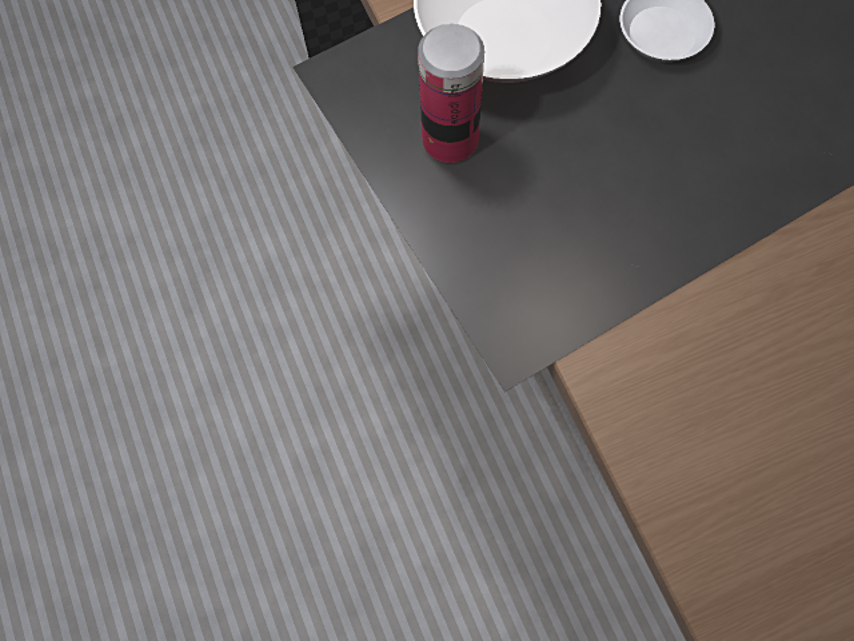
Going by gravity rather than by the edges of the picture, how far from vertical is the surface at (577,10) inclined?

38°

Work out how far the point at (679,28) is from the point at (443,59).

30.0 centimeters

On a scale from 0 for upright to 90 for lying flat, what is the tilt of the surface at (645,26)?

90°

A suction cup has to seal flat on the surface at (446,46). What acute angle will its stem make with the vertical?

0°

